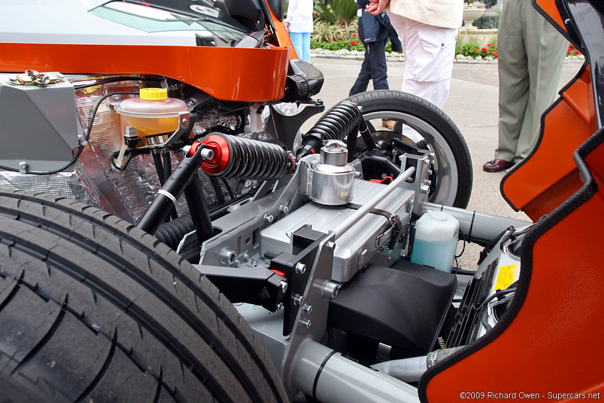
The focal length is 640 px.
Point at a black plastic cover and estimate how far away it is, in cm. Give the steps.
Pixel: (395, 305)
Edge pixels: (330, 310), (450, 301)
Size in the image = √((450 - 330)² + (310 - 301)²) = 120 px
Real size ≈ 29.6 cm
Distance = focal length · real size / size in the image = 640 · 29.6 / 120 = 157.9 cm
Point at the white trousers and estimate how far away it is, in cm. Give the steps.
Pixel: (426, 58)
Edge pixels: (414, 20), (439, 107)
Size in the image = √((439 - 414)² + (107 - 20)²) = 91 px
Real size ≈ 43.9 cm
Distance = focal length · real size / size in the image = 640 · 43.9 / 91 = 308.7 cm
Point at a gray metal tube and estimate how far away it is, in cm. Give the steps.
Pixel: (477, 221)
Edge pixels: (422, 209), (531, 223)
Size in the image = √((531 - 422)² + (223 - 209)²) = 110 px
Real size ≈ 37.1 cm
Distance = focal length · real size / size in the image = 640 · 37.1 / 110 = 215.9 cm
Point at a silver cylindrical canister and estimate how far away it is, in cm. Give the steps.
Pixel: (332, 175)
Edge pixels: (330, 205), (334, 140)
Size in the image = √((334 - 330)² + (205 - 140)²) = 65 px
Real size ≈ 17.5 cm
Distance = focal length · real size / size in the image = 640 · 17.5 / 65 = 172.3 cm
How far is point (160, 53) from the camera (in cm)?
151.7
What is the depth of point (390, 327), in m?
1.493
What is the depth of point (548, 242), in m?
1.064
